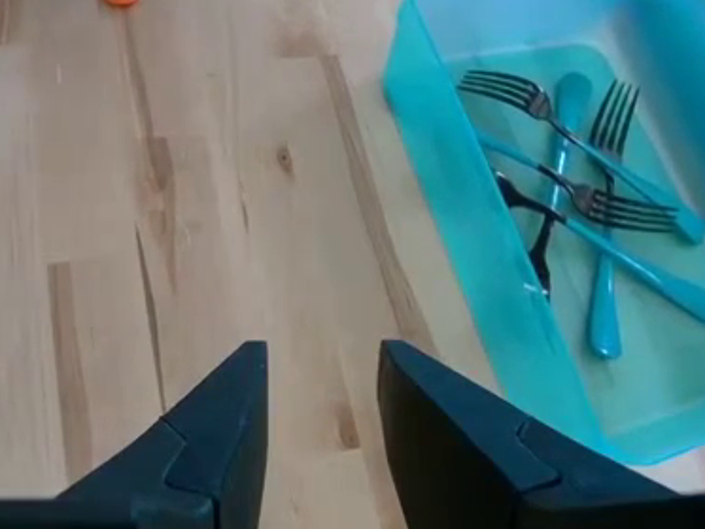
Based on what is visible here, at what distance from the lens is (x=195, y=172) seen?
31.5 centimetres

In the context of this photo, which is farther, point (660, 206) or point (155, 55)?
point (660, 206)

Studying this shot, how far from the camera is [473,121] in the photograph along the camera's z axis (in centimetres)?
37.9

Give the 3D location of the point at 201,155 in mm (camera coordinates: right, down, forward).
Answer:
(-81, -58, 319)

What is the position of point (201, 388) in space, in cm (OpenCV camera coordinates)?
(-2.1, 1.7, 8.2)

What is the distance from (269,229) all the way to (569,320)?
0.169 m

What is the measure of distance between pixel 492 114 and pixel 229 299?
0.200 metres

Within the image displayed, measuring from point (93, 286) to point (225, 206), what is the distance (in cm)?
7.7

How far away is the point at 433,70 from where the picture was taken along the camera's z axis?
1.038 ft

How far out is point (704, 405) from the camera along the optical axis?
35.0 centimetres

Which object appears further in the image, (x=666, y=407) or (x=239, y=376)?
(x=666, y=407)

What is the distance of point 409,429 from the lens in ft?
0.298

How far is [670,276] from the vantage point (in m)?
0.371

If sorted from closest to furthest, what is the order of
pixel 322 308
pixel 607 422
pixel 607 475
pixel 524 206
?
pixel 607 475 → pixel 322 308 → pixel 607 422 → pixel 524 206

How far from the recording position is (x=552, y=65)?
16.26 inches

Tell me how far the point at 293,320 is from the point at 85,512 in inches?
10.62

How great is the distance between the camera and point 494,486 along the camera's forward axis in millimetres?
68

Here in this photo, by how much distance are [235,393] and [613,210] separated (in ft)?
1.126

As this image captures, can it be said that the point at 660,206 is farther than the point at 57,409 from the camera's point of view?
Yes

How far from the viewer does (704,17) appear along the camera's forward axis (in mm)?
383

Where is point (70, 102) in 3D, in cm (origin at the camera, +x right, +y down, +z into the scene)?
(-14.8, -8.5, 30.8)

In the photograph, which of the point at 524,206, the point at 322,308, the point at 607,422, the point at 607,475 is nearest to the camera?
the point at 607,475

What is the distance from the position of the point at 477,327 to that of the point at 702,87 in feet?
0.687
